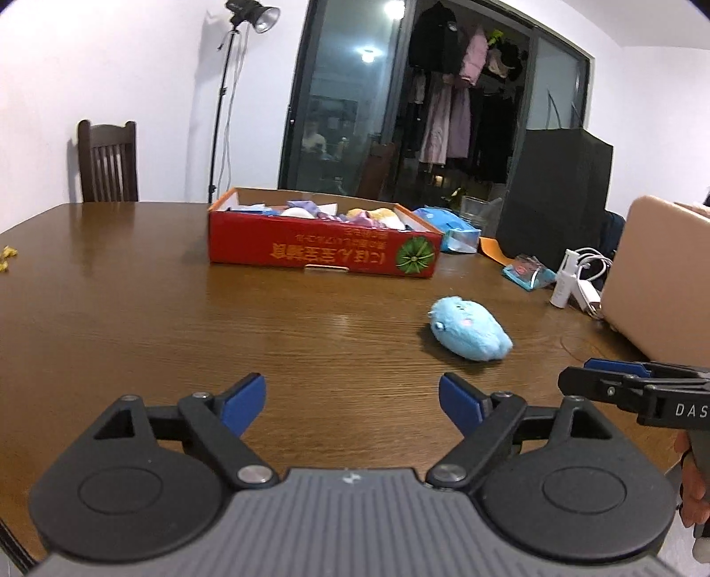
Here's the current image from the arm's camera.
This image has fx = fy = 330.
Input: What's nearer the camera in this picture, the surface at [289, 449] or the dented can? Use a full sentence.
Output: I can't tell, because I don't see any dented can.
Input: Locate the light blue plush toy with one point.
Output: [471, 335]
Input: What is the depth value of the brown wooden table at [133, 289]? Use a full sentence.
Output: The brown wooden table at [133, 289] lies at roughly 31.3 centimeters from the camera.
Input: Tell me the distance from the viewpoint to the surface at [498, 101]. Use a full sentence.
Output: The estimated depth of the surface at [498, 101] from the camera is 282.9 centimeters.
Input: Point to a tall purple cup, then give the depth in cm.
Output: I can't tell, because I don't see any tall purple cup.
